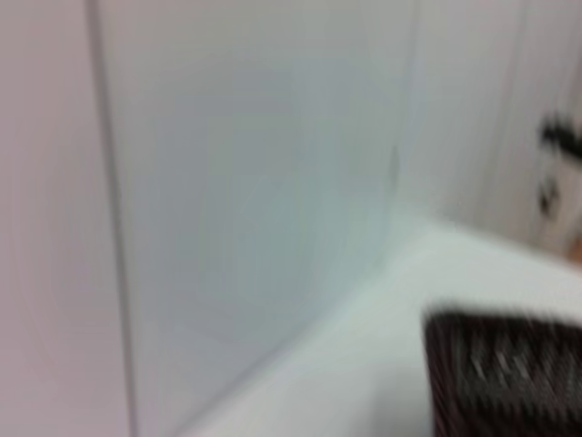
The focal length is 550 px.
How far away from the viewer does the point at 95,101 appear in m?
0.32

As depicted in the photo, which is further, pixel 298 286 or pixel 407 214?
pixel 407 214

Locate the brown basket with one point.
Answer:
(504, 372)

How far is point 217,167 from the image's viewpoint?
16.79 inches

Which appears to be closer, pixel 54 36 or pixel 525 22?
pixel 54 36

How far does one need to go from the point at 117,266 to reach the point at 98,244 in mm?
26

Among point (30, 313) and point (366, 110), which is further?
point (366, 110)

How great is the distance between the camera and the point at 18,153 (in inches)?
11.65

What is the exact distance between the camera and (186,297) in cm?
44.8

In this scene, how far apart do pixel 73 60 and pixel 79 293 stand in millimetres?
146

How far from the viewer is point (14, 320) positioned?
329mm

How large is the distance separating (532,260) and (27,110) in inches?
31.18

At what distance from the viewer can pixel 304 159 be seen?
521mm

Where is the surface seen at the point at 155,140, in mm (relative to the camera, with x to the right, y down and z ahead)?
(-86, -53, 367)

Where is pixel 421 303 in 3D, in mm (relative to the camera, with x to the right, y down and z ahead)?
(184, 112, 750)

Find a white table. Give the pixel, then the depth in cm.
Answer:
(365, 365), 62.5 cm

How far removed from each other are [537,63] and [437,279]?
461 millimetres

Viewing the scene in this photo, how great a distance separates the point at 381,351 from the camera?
2.137 ft

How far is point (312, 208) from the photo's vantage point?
56.4cm
